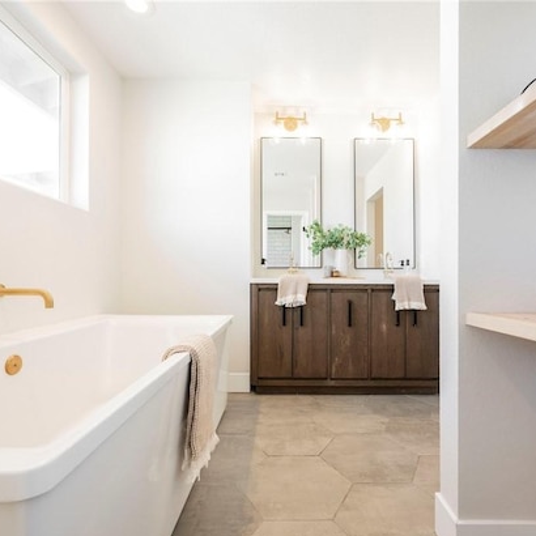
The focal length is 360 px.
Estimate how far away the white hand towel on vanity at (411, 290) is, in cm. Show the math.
Edges: (409, 273), (409, 310)
Physical size ≈ 28.1 cm
Apparent size = 310 - 273 = 37 px
Distance from the camera = focal length × physical size / apparent size = 360 × 28.1 / 37 = 273.4 cm
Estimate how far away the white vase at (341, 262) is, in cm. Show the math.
Edges: (343, 248), (342, 277)
Physical size ≈ 27.4 cm
Apparent size = √((343 - 342)² + (277 - 248)²) = 29 px
Distance from the camera = focal length × physical size / apparent size = 360 × 27.4 / 29 = 340.1 cm
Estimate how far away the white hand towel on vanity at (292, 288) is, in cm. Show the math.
Edges: (292, 272), (292, 308)
Physical size ≈ 27.1 cm
Apparent size = 308 - 272 = 36 px
Distance from the camera = focal length × physical size / apparent size = 360 × 27.1 / 36 = 271.0 cm
